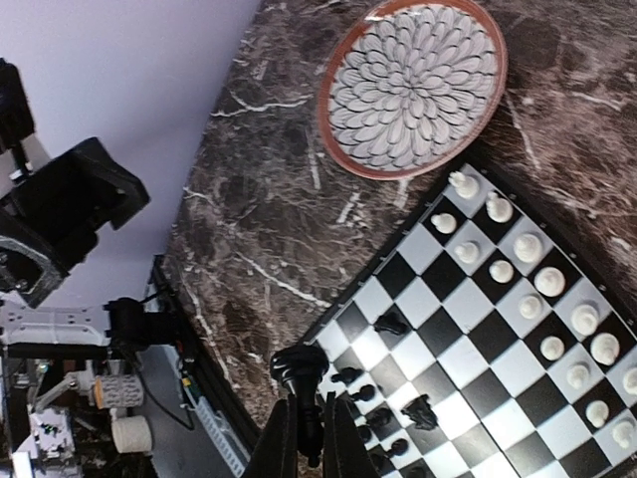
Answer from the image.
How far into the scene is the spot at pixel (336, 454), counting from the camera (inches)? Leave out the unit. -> 2.6
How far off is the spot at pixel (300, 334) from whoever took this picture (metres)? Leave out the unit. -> 0.387
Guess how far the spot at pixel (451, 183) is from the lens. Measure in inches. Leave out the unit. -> 10.3
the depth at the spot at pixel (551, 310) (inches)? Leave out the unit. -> 7.5
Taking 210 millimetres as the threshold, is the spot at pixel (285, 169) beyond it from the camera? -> yes
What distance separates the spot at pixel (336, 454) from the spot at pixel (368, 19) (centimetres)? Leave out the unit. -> 39.1
